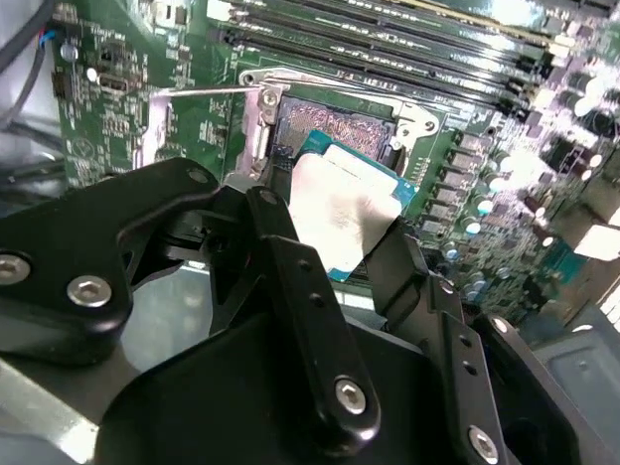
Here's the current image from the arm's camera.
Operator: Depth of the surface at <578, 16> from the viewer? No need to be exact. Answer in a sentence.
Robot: From the lens, the surface at <578, 16> is about 0.17 metres away.
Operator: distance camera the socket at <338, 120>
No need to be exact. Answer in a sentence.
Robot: From the look of it, the socket at <338, 120> is 0.20 metres from the camera.
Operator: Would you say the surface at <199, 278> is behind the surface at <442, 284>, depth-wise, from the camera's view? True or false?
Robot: true
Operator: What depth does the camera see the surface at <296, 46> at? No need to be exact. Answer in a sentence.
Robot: From the look of it, the surface at <296, 46> is 0.18 metres from the camera.
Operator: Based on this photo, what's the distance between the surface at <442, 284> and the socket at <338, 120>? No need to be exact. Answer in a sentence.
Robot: From the surface at <442, 284> to the socket at <338, 120> it is 0.11 metres.
